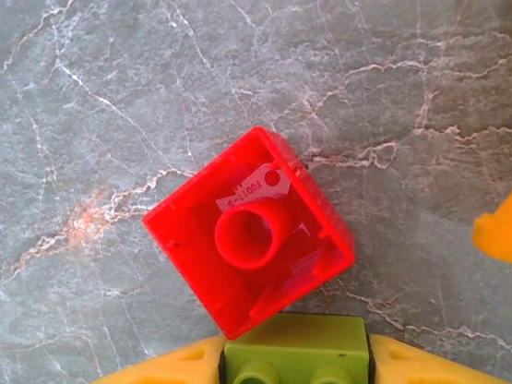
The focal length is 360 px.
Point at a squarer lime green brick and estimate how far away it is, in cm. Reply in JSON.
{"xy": [298, 369], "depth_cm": 7.6}
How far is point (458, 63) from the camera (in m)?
0.081
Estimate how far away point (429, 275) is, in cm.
9.0
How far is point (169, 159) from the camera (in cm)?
9.6
